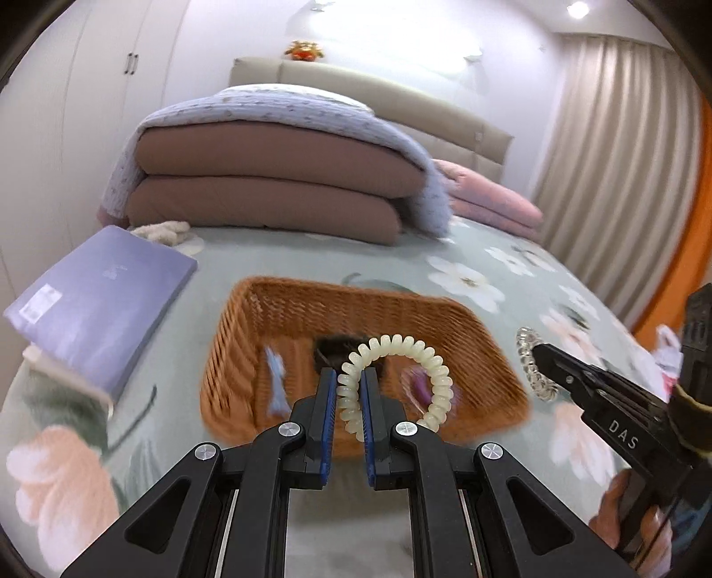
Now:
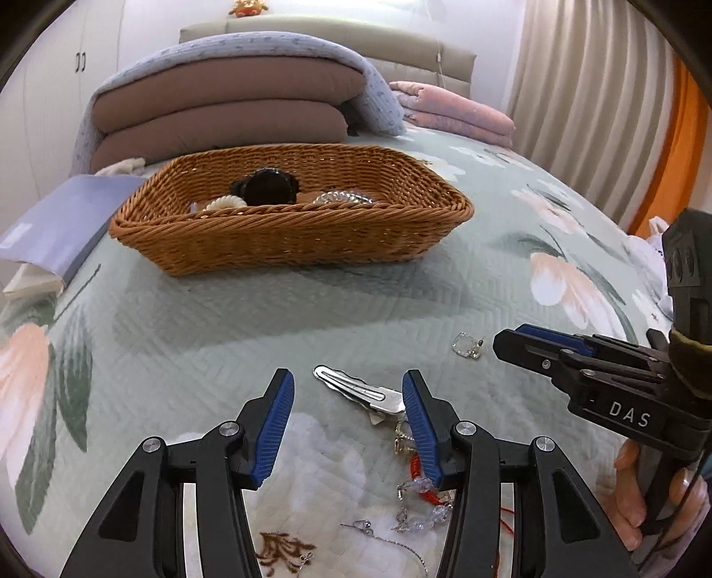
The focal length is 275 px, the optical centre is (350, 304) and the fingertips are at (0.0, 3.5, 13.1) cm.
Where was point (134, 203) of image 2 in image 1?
[221, 371]
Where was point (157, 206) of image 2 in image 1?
[240, 365]
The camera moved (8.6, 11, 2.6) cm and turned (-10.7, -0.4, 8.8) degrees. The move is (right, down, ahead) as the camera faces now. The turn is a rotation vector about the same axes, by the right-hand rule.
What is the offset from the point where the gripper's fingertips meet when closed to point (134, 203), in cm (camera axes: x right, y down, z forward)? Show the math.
In image 1: (221, 371)
Lens distortion: too large to triangulate
Estimated depth ≈ 15.8 cm
Right of the camera ≈ -17.3 cm
Down from the camera ≈ -8.1 cm
Offset = (right, down, depth) − fingertips = (-17.3, -8.1, 15.8) − (0.0, 3.5, 13.1) = (-17.3, -11.6, 2.7) cm
Would the fingertips close on that exact spot? no
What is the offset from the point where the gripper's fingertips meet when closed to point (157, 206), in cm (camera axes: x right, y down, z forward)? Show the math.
In image 1: (240, 365)
Lens distortion: too large to triangulate
Estimated depth ≈ 19.3 cm
Right of the camera ≈ -17.6 cm
Down from the camera ≈ -8.9 cm
Offset = (right, down, depth) − fingertips = (-17.6, -8.9, 19.3) − (0.0, 3.5, 13.1) = (-17.6, -12.4, 6.2) cm
Would the fingertips close on that exact spot? no
